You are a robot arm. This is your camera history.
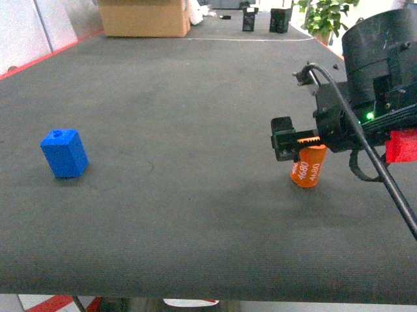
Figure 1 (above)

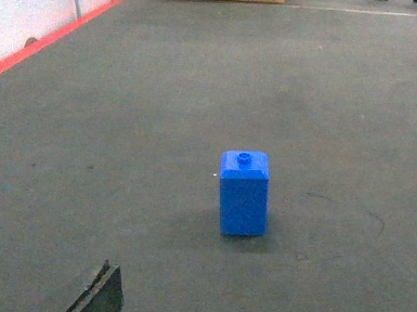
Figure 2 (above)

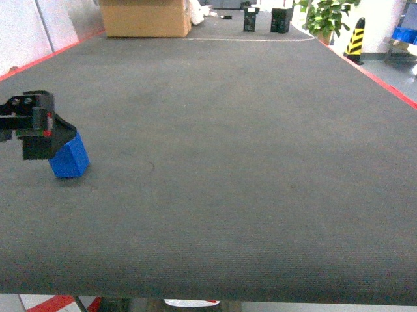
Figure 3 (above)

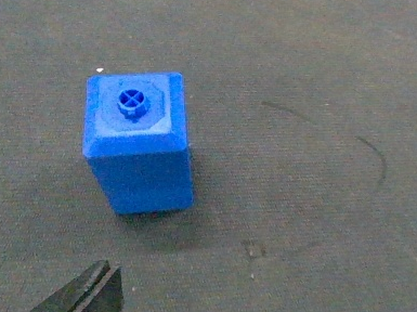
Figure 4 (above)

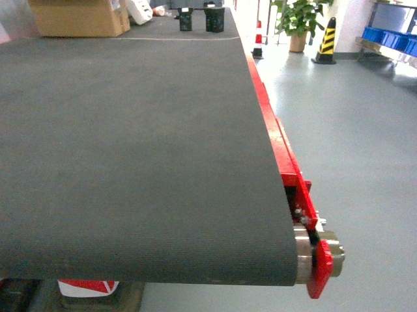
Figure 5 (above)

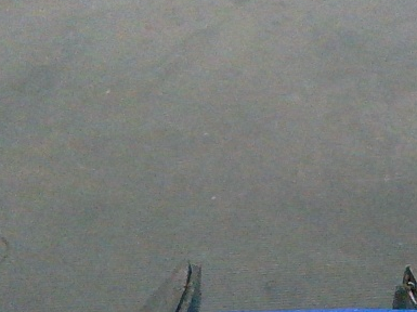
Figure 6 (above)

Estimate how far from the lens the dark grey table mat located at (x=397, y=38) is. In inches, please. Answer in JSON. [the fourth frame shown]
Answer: {"result_in": 13.1}
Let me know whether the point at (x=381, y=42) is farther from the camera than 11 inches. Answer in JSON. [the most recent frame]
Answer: {"result": true}
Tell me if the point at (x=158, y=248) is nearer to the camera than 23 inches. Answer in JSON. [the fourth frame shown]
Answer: {"result": true}
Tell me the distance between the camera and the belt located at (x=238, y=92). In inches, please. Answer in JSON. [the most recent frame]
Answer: {"result_in": 22.9}
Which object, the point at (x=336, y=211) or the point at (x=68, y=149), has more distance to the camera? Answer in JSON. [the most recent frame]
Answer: {"result": "point at (x=68, y=149)"}
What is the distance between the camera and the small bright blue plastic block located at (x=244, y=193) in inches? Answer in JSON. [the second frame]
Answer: {"result_in": 15.9}
